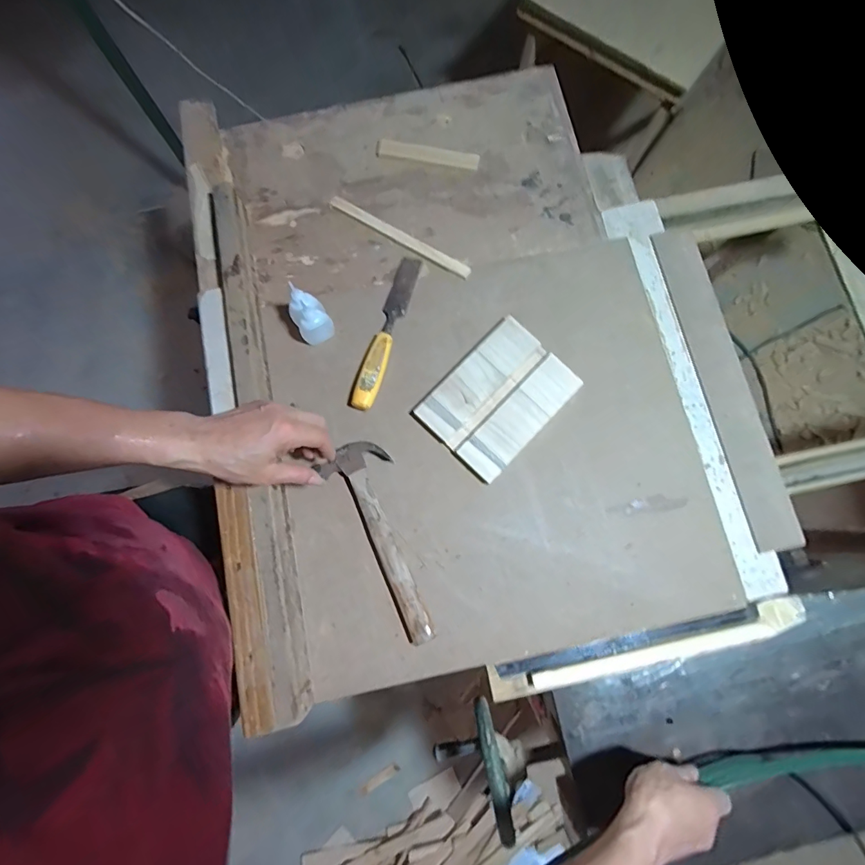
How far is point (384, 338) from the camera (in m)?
0.588
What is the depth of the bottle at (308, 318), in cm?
56.8
